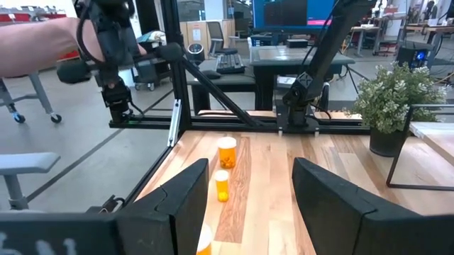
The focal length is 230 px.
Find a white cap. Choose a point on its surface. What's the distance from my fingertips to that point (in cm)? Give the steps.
Where the fingertips would meet: pixel (251, 167), depth ≈ 10.9 cm
White cap: pixel (225, 142), depth ≈ 54.8 cm
Forward = object depth - fingertip depth = 54.8 - 10.9 = 43.9 cm
Right of the fingertips ≈ -1.8 cm
Down from the fingertips ≈ 1.3 cm
Total distance = √(forward² + right² + down²) = √(43.9² + (-1.8)² + 1.3²) = 44.0 cm
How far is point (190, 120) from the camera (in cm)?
76.2
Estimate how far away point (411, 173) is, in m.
0.510
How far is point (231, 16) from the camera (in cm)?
460.9
